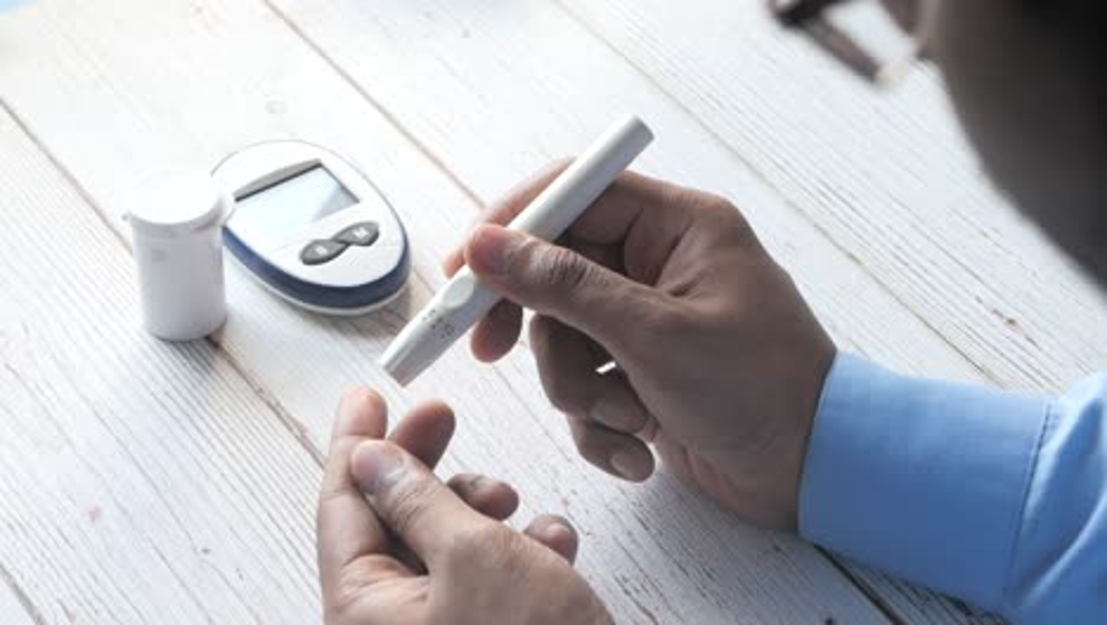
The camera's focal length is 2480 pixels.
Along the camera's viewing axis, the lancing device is 69.3 centimeters out.
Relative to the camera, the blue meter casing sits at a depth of 76.1 centimeters.
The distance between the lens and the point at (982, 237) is 80.3 centimeters.
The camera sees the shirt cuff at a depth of 69.8 centimeters.
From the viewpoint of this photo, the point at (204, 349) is 74.2 centimeters away.
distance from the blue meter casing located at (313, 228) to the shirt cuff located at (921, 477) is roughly 20.1 centimeters
